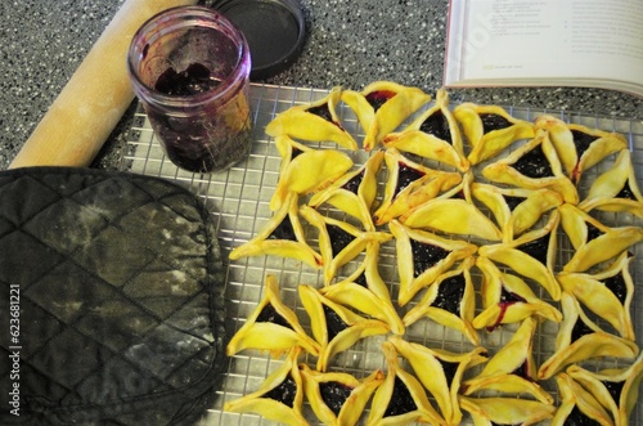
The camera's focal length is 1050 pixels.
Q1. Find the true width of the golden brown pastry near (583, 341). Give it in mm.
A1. My estimate is 55mm.

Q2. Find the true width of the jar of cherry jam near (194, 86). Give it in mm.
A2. My estimate is 85mm.

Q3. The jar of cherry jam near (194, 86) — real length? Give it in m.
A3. Probably 0.125m.

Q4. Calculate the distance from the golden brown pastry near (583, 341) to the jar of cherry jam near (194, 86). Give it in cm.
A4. roughly 33.6cm

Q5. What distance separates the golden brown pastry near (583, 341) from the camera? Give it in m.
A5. Maybe 0.725m.

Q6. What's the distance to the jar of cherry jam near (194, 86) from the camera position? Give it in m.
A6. I'd say 0.789m.

